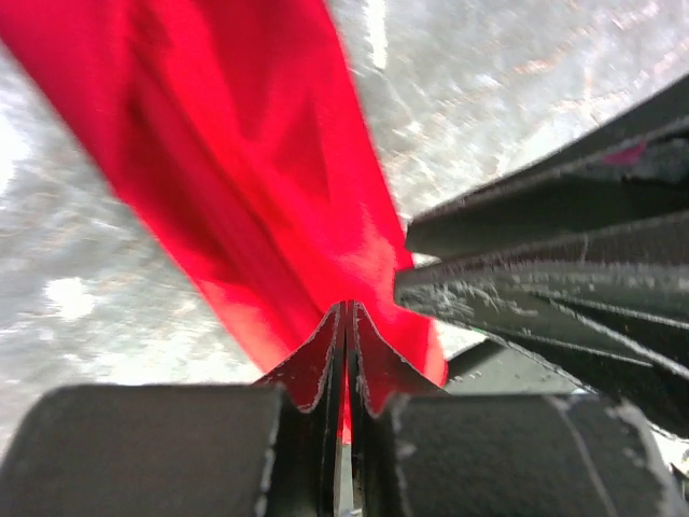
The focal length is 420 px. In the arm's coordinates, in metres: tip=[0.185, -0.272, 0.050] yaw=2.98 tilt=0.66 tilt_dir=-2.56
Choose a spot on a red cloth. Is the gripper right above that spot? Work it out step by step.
Red cloth: pixel (249, 163)
Where the gripper would land: (307, 276)
Error right in the picture ≈ -0.019 m
Error up in the picture ≈ 0.048 m
Picture right, in the arm's axes = (cos(yaw), sin(yaw)) = (cos(2.98), sin(2.98)) = (-0.987, 0.161)
Picture up, in the arm's axes = (-sin(yaw), cos(yaw)) = (-0.161, -0.987)
Move = error right · picture right + error up · picture up = -0.019 · (-0.987, 0.161) + 0.048 · (-0.161, -0.987) = (0.011, -0.050) m
Target = tip + move = (0.185, -0.272) + (0.011, -0.050) = (0.196, -0.322) m
Length of the move = √(0.011² + (-0.050)²) = 0.051 m
Lined up (within 0.02 m)? 0.051 ≥ 0.02, so no
